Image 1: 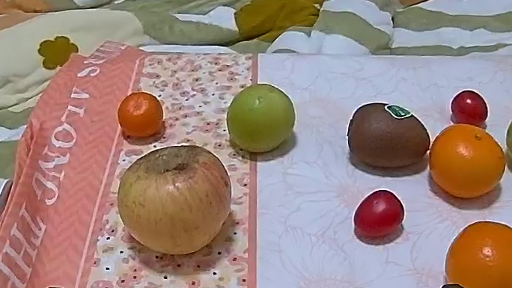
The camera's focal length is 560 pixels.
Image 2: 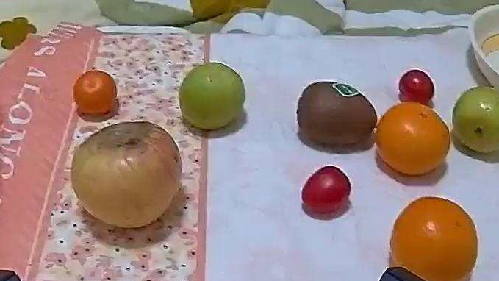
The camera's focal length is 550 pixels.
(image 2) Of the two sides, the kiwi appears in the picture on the right.
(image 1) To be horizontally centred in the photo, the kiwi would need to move left.
